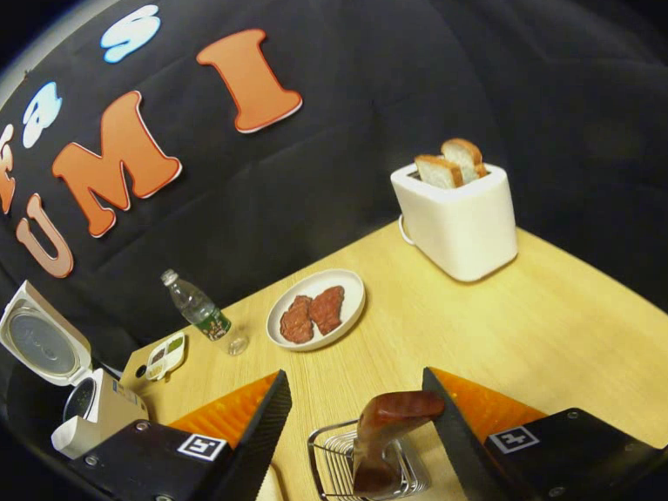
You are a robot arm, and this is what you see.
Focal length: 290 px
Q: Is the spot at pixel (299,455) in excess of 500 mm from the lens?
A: no
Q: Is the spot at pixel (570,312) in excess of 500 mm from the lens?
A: no
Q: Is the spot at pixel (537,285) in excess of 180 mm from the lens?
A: yes
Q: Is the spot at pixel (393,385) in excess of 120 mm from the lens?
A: yes
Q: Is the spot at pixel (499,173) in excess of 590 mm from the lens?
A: no
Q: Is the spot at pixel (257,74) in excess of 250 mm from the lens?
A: yes
